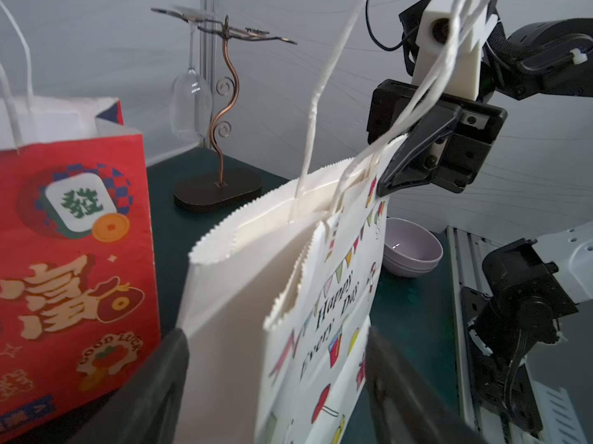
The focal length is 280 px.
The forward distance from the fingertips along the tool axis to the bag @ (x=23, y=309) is 0.086 meters.
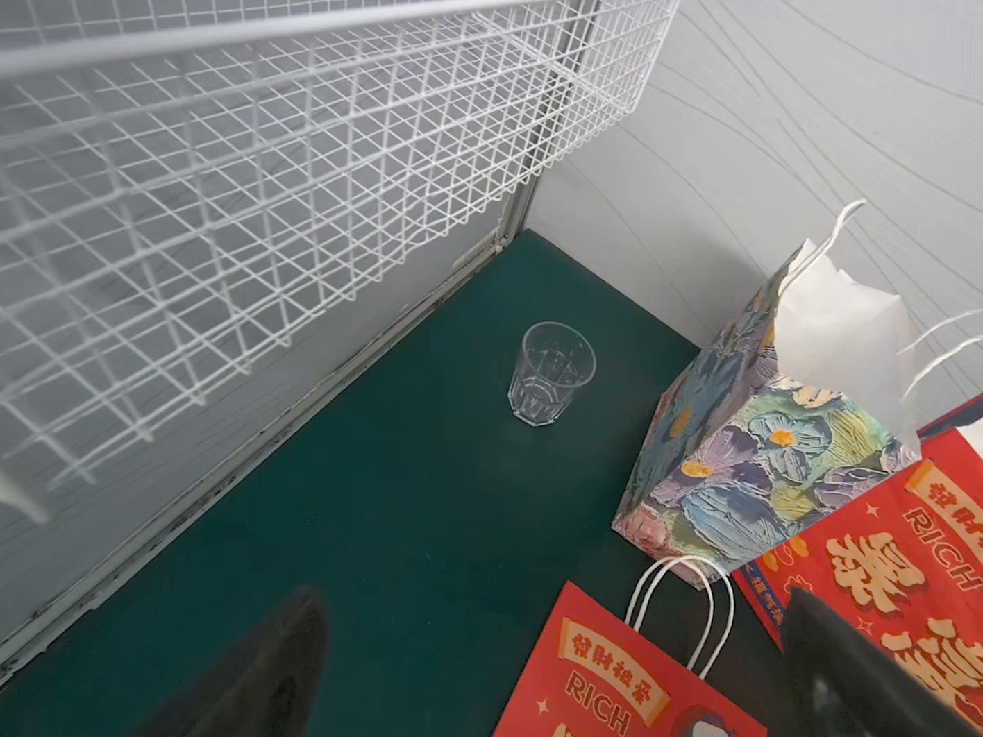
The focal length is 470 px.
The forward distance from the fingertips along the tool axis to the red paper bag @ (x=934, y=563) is 0.183 meters.
